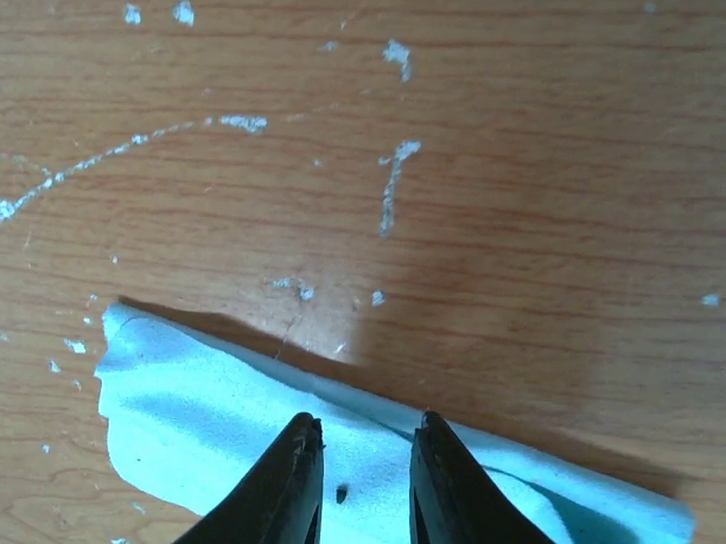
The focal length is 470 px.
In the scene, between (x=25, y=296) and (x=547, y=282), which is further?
(x=25, y=296)

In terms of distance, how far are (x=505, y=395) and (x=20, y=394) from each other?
0.457 ft

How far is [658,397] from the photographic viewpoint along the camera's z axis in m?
0.095

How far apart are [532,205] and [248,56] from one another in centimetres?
6.4

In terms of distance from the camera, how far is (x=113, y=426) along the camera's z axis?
13.0cm

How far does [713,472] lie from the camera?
0.318ft

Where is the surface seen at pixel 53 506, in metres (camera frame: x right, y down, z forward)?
(-0.101, 0.077, 0.149)

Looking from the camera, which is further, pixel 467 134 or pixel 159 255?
pixel 159 255

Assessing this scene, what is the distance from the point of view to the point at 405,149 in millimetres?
92

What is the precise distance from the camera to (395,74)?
0.291 ft

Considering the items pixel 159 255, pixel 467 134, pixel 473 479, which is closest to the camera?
pixel 473 479

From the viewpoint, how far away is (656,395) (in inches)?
3.74

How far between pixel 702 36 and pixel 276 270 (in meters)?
0.090

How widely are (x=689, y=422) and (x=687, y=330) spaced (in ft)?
0.068

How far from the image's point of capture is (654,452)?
0.324 feet

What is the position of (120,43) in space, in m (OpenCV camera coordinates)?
(-0.053, -0.050, 0.099)

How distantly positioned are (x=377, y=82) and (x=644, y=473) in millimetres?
100

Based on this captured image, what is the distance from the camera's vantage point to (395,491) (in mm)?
104

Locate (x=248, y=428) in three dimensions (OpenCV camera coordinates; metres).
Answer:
(-0.028, 0.038, 0.113)

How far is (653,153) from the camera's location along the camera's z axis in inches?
3.26

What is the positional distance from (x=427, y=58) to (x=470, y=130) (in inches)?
0.61

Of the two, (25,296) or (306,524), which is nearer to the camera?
(306,524)

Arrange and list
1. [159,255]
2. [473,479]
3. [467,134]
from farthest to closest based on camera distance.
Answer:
[159,255] > [467,134] > [473,479]
